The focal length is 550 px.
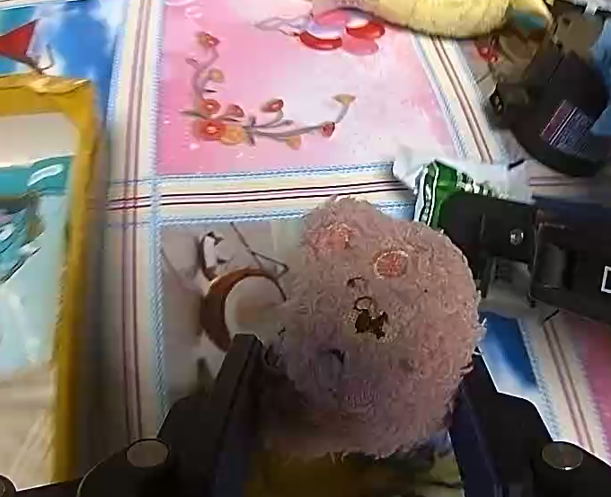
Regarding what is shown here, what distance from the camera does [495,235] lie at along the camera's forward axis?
0.163 metres

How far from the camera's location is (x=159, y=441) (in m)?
0.084

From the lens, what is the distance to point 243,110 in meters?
0.232

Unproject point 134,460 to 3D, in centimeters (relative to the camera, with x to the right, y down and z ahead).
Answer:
(-2.7, 3.3, 7.9)

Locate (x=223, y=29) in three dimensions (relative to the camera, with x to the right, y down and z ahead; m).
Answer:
(-0.042, -0.107, 0.257)

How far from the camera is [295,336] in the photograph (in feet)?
0.349

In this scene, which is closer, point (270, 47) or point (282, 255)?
point (282, 255)

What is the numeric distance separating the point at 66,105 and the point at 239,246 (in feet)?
0.263

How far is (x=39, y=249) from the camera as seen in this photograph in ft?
0.503

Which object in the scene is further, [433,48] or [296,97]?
[433,48]

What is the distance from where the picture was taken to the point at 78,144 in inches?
6.40

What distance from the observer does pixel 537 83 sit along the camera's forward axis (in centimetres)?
21.6

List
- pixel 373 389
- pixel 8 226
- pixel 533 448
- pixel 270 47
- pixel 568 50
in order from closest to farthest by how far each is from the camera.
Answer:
pixel 533 448 < pixel 373 389 < pixel 8 226 < pixel 568 50 < pixel 270 47

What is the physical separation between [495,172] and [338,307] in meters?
0.151

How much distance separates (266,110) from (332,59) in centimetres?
4.7

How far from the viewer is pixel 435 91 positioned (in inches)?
9.90

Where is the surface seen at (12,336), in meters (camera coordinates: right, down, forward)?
(-0.086, 0.026, 0.144)

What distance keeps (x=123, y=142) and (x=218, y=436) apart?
0.160m

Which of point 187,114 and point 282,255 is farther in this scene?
point 187,114

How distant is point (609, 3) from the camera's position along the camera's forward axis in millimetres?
331

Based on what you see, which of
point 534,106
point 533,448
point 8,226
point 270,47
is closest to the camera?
point 533,448

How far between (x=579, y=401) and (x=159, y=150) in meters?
0.189

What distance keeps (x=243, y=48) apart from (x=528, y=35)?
16.4 centimetres
